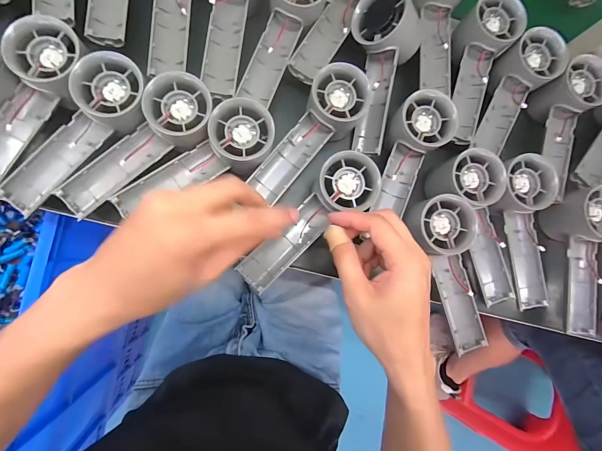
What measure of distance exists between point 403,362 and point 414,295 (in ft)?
0.17

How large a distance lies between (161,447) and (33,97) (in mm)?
332

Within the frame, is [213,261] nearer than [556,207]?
Yes

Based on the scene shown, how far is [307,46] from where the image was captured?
313 mm

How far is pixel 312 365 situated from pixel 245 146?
0.33 m

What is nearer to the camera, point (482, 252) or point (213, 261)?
point (213, 261)

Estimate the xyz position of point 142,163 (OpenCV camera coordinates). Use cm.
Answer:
(-14.7, -5.7, 28.0)

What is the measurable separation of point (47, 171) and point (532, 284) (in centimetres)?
49.5

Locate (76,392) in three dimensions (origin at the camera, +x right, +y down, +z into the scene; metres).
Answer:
(-0.377, 0.282, 0.505)

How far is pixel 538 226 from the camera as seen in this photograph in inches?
14.11

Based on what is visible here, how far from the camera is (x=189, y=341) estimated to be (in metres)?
0.43

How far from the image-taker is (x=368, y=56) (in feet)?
1.06

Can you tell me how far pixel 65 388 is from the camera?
47.2 cm

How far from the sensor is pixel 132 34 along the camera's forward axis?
286 millimetres

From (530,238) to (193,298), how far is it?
17.28 inches

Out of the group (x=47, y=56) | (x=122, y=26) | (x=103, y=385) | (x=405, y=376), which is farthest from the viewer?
(x=103, y=385)

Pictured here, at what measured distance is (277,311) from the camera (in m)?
0.45

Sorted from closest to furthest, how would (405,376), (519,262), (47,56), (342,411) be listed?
(405,376), (47,56), (519,262), (342,411)

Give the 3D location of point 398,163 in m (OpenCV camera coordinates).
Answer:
(0.100, -0.063, 0.307)

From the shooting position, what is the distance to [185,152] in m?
0.28

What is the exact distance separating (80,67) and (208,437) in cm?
35.6

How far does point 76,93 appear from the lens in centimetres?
25.2

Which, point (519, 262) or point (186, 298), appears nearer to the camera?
point (519, 262)
